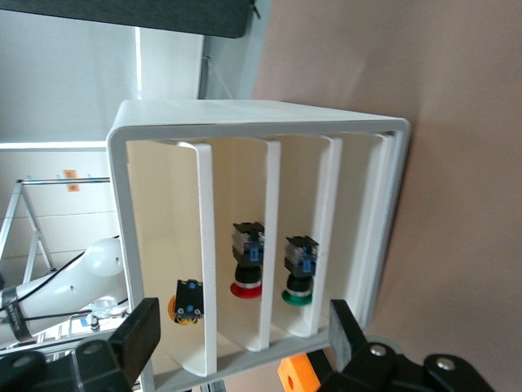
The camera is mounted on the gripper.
| remaining stroke from the jaw tips to the red-capped @ (246, 262) | 16.5 cm. |
| the green-capped button @ (300, 273) left/right from fingers | Right 5.1 cm. |
